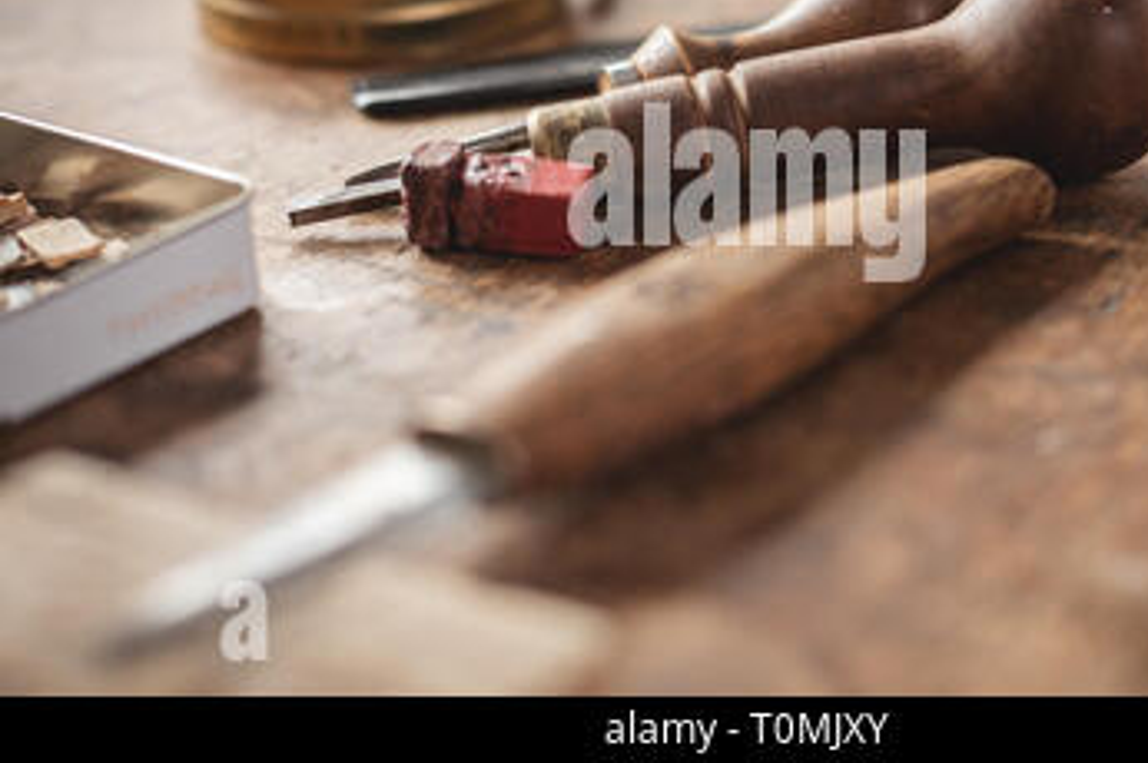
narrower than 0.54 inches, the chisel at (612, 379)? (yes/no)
no

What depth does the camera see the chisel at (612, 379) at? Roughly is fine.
I'd say 17 inches.

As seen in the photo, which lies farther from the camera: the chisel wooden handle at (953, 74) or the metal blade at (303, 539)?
My answer is the chisel wooden handle.

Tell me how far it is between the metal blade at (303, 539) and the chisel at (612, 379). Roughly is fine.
Just about 2 inches.

